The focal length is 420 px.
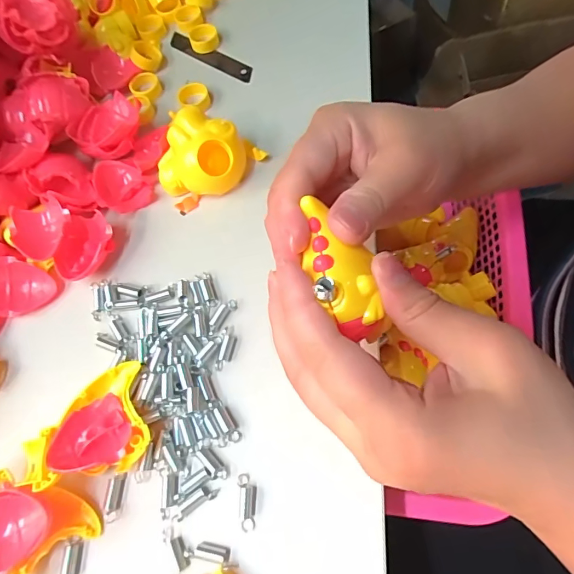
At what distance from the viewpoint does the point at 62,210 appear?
29.4 centimetres

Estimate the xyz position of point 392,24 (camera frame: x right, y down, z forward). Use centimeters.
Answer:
(27.2, -67.6, 109.3)

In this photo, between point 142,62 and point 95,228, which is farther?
point 142,62

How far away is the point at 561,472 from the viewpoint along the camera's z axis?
0.484 feet

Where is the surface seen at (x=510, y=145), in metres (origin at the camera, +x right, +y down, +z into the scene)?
(0.135, -0.085, 0.255)

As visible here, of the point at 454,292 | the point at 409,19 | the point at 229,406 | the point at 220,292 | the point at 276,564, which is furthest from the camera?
the point at 409,19

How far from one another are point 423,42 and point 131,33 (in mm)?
991

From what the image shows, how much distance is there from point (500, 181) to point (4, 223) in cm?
34.2

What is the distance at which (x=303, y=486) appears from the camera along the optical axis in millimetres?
237

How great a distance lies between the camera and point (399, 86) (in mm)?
1133

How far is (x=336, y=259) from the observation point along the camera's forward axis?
0.180 metres

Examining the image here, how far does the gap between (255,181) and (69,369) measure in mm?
185

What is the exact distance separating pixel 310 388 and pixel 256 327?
10.7cm

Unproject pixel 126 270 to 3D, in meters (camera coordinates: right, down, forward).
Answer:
(-0.114, -0.012, 0.299)

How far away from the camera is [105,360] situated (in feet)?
0.894

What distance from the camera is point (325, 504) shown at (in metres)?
0.233

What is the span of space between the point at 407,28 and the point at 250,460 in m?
1.217

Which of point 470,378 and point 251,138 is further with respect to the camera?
point 251,138

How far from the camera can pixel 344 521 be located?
0.749 feet

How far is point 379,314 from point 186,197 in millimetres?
198

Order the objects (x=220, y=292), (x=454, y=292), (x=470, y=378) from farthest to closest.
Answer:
1. (x=454, y=292)
2. (x=220, y=292)
3. (x=470, y=378)

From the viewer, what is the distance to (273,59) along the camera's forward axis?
529 millimetres

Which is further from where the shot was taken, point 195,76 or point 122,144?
point 195,76
